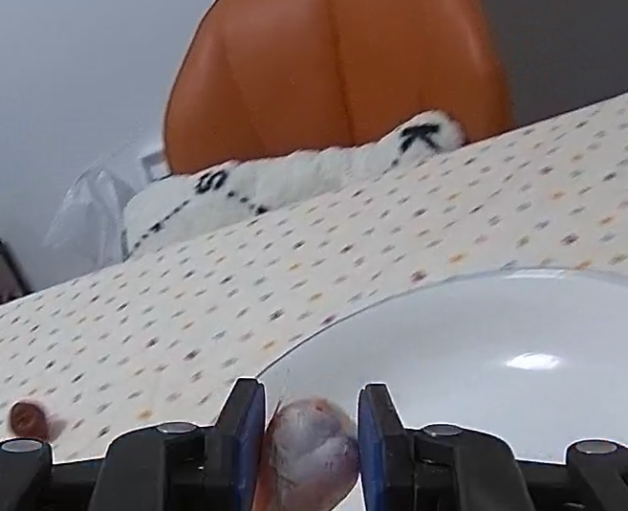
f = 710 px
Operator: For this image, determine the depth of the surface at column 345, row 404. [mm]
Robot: The camera is 294 millimeters from the surface at column 345, row 404.
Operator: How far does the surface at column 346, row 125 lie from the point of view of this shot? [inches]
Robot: Maybe 34.0 inches.
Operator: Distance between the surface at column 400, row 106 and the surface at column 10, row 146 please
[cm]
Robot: It's about 137.3 centimeters.
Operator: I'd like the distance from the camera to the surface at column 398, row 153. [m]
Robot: 0.717 meters from the camera.
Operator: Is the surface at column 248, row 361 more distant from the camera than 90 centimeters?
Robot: no
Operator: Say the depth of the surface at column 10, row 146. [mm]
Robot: Somewhere near 1804 millimeters.
